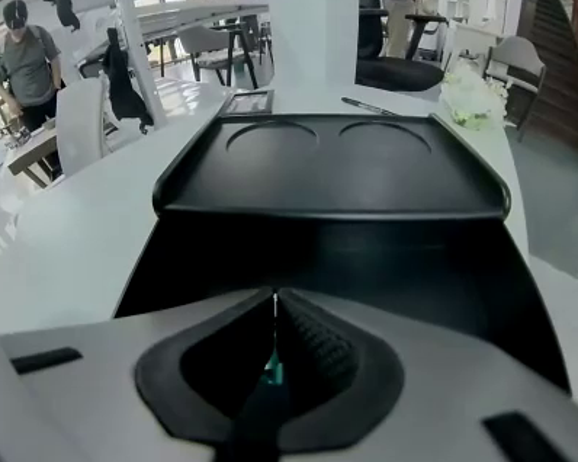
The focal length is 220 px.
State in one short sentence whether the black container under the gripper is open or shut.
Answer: The black container is open.
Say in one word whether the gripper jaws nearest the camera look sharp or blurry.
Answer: Blurry
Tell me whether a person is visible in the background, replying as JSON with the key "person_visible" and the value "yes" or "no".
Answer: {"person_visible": "yes"}
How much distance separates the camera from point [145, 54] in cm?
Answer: 33.2
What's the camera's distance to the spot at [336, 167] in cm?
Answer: 15.2
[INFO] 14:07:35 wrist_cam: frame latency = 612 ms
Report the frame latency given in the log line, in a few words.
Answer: 612 ms
